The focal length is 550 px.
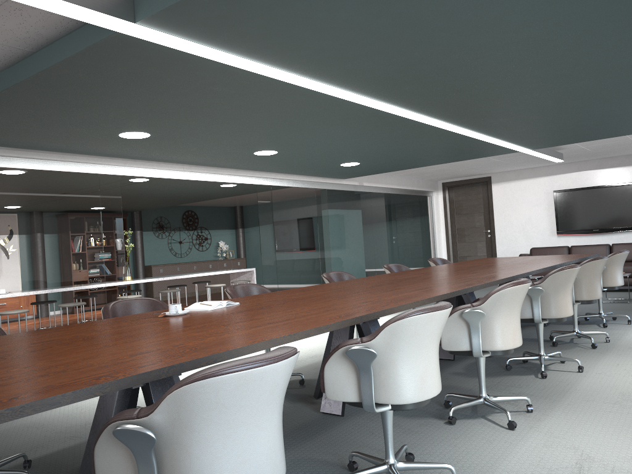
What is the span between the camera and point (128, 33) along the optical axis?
243 cm

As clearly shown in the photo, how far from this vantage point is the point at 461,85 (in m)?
3.70

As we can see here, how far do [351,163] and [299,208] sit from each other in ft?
4.25

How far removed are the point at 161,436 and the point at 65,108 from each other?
9.67ft

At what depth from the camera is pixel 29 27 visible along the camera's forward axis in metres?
2.71

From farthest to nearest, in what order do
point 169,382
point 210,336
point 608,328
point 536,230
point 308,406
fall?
point 536,230 → point 608,328 → point 308,406 → point 169,382 → point 210,336

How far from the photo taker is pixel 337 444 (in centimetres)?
280

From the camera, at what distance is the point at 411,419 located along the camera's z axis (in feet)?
10.1

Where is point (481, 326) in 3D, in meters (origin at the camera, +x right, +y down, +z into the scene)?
(0.88, 0.47, 2.91)

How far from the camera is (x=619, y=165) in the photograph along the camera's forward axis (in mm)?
9378

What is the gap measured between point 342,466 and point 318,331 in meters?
0.81

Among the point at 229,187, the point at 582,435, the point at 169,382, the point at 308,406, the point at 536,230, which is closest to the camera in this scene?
the point at 169,382

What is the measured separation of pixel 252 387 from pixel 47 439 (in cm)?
250

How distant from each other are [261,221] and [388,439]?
17.2ft

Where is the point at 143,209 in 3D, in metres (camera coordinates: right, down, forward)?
(-3.68, -0.59, 11.68)

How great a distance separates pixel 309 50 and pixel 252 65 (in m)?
0.34

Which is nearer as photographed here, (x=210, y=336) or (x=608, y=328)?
(x=210, y=336)

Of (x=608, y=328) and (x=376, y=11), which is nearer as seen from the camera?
(x=376, y=11)

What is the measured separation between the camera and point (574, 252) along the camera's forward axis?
911cm

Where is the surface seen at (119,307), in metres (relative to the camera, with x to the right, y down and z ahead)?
(-1.21, 0.43, 3.37)

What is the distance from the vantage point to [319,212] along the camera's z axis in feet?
27.2

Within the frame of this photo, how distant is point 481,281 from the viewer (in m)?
3.67

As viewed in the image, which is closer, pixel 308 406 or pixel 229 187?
pixel 308 406
